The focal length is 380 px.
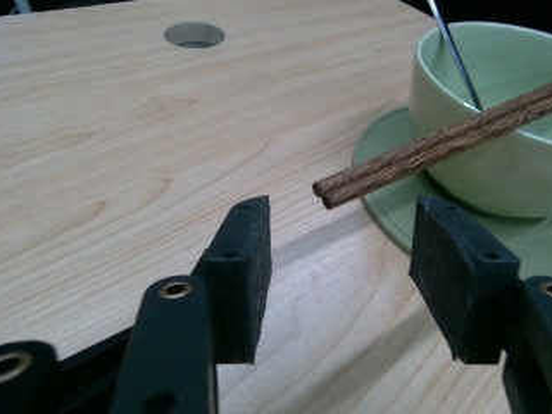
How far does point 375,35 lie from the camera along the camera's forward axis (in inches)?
13.80

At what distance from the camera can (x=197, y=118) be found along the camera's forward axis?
0.804ft

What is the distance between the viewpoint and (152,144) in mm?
225

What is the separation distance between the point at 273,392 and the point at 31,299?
0.339ft

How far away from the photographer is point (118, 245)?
17.6 centimetres

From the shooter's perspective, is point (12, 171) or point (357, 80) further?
point (357, 80)

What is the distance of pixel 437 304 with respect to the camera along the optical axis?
0.278ft

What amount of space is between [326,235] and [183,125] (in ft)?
0.39

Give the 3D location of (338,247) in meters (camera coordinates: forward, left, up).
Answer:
(0.182, -0.031, -0.020)

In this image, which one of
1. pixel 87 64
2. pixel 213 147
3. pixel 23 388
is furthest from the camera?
pixel 87 64

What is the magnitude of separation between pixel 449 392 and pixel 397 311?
36mm

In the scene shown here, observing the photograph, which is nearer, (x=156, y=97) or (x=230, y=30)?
(x=156, y=97)

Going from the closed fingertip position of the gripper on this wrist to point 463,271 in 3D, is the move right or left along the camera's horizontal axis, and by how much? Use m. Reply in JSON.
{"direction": "right", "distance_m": 0.019}

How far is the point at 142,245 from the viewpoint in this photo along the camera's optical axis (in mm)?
177

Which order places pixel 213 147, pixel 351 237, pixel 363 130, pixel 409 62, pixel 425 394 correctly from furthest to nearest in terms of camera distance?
1. pixel 409 62
2. pixel 363 130
3. pixel 213 147
4. pixel 351 237
5. pixel 425 394

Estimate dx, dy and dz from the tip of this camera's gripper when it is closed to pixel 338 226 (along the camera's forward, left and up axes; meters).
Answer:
(0.079, -0.014, -0.003)

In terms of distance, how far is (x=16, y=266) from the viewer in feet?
0.55

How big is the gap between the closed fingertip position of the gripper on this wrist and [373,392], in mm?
70

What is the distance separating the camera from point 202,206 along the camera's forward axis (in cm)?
19.5

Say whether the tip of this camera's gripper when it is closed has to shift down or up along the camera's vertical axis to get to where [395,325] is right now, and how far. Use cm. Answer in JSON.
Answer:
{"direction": "down", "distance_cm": 4.3}

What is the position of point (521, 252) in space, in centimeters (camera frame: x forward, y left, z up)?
(18.0, -12.5, -2.3)

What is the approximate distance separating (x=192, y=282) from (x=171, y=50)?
10.77 inches

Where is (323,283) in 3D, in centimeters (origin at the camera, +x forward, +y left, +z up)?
(16.8, -2.2, -3.5)

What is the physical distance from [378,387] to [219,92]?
211 mm

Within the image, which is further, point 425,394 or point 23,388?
point 425,394

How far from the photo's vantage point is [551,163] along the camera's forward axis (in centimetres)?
13.8

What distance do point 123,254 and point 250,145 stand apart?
9.7 cm
